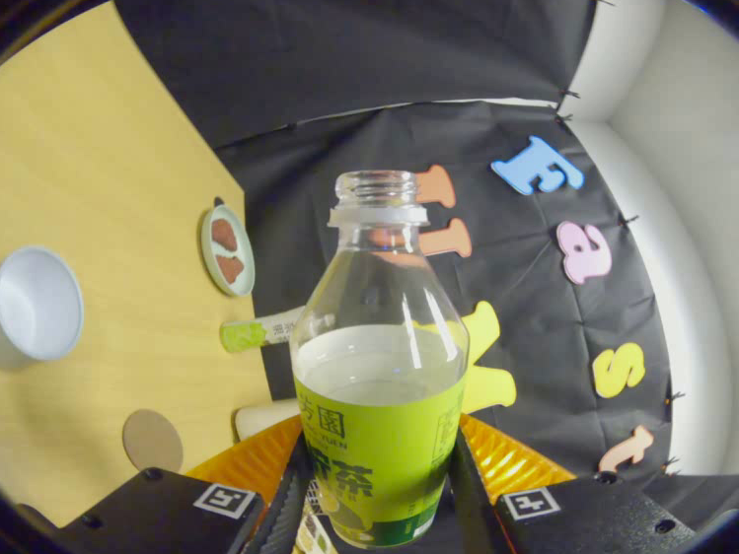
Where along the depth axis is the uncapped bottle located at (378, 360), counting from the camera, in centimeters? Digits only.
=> 9.1
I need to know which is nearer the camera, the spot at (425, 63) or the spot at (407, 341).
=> spot at (407, 341)
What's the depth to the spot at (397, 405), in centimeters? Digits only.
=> 8.8
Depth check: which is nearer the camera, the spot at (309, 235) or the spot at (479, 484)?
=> spot at (479, 484)
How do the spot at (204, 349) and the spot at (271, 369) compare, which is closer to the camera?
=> spot at (204, 349)
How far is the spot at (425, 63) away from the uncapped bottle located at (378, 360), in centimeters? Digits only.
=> 106.7
